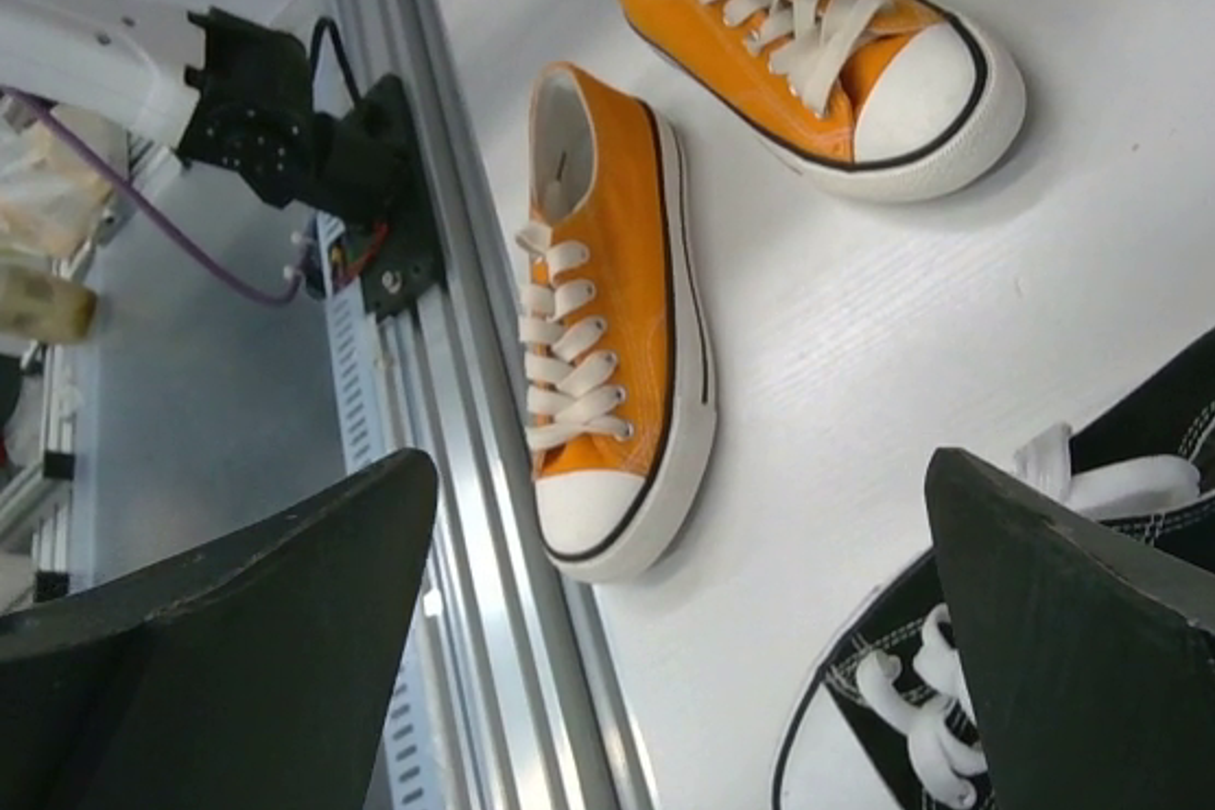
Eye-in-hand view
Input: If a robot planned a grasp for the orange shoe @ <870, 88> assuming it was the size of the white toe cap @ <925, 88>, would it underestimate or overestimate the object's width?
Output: underestimate
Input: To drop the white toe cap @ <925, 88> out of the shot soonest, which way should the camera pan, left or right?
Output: left
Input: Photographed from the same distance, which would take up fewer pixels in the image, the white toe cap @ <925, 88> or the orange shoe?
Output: the white toe cap
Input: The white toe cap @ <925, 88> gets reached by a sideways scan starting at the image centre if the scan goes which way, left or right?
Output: right
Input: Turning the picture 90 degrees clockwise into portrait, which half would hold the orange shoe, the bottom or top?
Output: bottom
